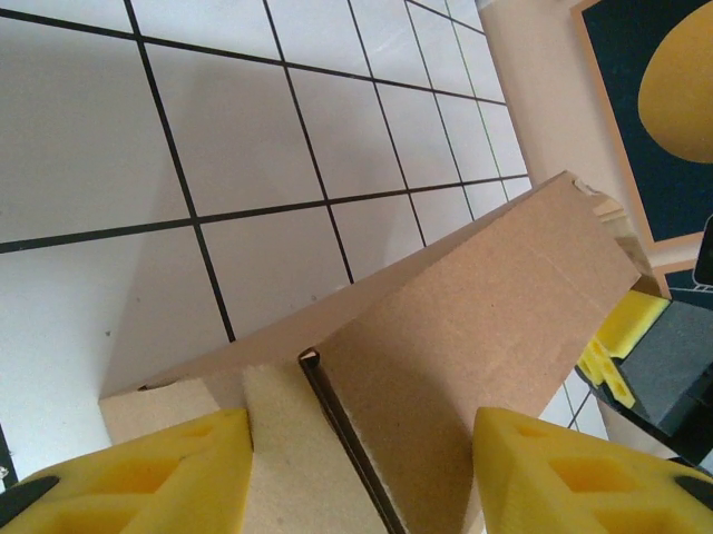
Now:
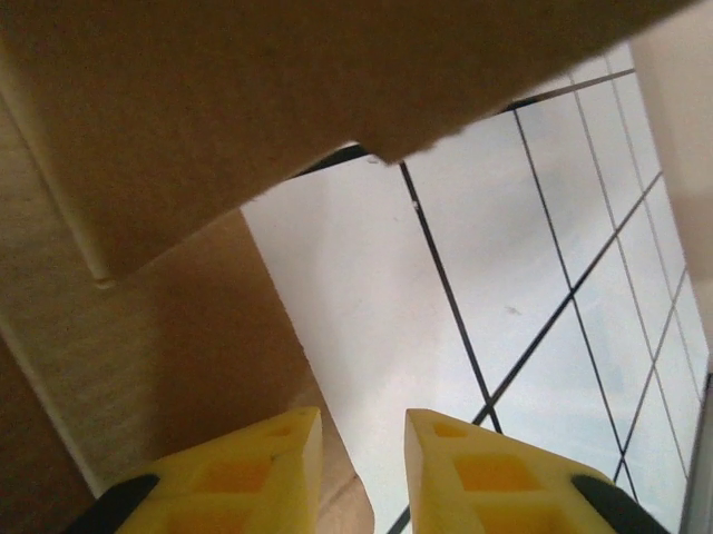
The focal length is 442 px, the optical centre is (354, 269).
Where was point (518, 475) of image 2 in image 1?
on the gripper
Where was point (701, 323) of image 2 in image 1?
[607, 431]
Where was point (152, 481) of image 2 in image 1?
on the gripper
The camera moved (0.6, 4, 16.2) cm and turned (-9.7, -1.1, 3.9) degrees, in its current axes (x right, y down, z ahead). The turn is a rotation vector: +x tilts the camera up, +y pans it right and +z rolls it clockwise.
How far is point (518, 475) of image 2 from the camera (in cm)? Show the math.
In image 1: it moves with the camera, so can't triangulate
Depth ≈ 7.0 cm
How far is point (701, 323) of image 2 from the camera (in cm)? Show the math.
In image 1: (607, 431)
Lens distortion: small
Corrected for the turn = (607, 431) rotated by (9.7, 1.1, -3.9) degrees = (615, 335)
Shift in x = 615 - 701 = -86 px
Pixels from centre = 615 - 354 = 261 px
Depth = (focal length × move right - pixels from centre × move ahead) / shift = (442 × 0.6 - 261 × 16.2) / (-86) = (265.2 - 4228.2) / (-86) = -3963 / (-86) = 46.1 cm
